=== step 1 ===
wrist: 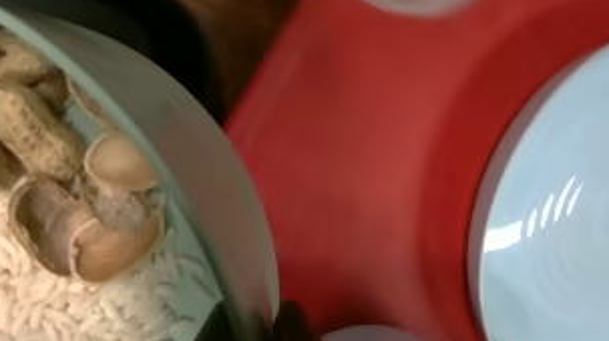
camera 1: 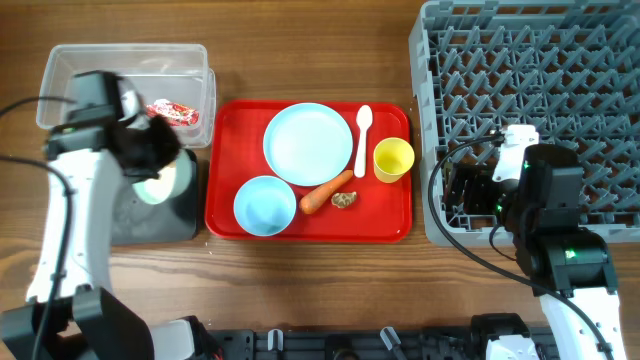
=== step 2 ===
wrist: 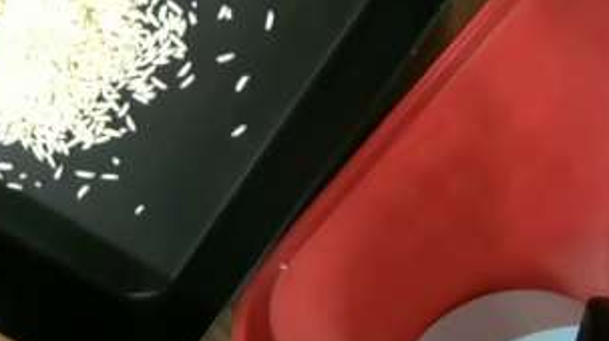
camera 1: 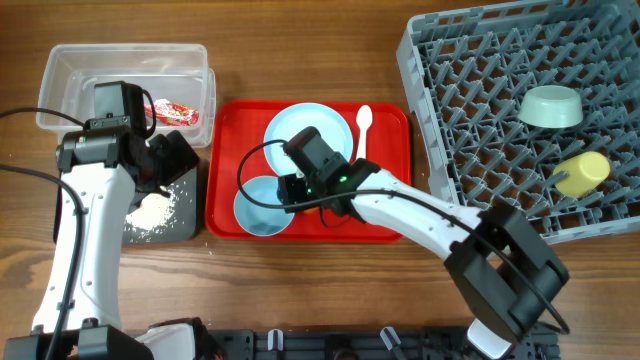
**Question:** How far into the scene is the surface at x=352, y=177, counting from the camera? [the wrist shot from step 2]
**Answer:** approx. 23.7 cm

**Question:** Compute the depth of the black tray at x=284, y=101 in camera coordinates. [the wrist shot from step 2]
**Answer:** approx. 23.2 cm

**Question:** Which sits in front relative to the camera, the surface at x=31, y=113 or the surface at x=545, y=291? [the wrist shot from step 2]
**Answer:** the surface at x=31, y=113

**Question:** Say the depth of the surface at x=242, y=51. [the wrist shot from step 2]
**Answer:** approx. 22.4 cm

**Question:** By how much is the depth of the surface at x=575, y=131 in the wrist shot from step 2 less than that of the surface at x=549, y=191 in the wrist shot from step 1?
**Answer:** 5.0 cm

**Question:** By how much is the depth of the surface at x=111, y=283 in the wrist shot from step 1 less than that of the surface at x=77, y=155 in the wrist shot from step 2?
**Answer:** 10.0 cm

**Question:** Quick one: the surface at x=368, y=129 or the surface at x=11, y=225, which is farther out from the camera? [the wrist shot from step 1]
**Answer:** the surface at x=368, y=129

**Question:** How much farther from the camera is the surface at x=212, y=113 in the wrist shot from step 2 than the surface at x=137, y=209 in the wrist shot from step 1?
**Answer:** 10.8 cm

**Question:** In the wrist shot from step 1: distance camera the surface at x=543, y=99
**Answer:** approx. 27.7 cm

